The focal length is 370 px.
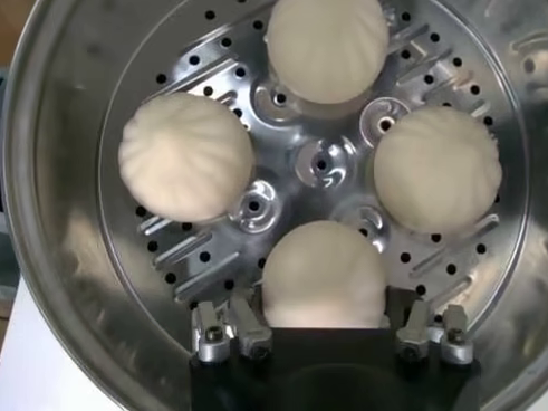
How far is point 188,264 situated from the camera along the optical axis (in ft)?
0.770

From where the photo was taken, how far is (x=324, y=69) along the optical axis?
0.211 m

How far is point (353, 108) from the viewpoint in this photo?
23.8cm

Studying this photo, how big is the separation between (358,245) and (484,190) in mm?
78

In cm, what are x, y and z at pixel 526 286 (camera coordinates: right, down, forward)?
(15.0, 4.8, 20.4)

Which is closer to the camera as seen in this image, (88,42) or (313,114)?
(88,42)

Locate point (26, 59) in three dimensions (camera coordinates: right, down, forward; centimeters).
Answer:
(-11.3, -6.7, 17.7)

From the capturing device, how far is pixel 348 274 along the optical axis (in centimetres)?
21.3

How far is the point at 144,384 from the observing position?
0.167 metres

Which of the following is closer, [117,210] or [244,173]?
[244,173]

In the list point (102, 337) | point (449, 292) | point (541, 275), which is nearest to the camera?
point (102, 337)

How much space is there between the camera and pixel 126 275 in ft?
0.754

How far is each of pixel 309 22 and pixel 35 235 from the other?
17.5 cm

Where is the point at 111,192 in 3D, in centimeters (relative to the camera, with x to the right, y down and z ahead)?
(-10.1, -0.8, 23.6)

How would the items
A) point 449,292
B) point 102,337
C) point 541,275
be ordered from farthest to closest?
1. point 449,292
2. point 541,275
3. point 102,337

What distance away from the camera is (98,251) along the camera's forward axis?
0.219m

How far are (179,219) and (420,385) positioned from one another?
0.485 feet

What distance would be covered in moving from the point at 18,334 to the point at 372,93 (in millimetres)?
403

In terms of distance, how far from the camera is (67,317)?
0.543 ft

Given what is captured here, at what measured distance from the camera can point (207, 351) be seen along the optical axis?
0.478 ft

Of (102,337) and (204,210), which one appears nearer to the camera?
(102,337)

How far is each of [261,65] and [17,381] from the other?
38.3 centimetres

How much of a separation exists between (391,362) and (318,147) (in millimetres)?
139
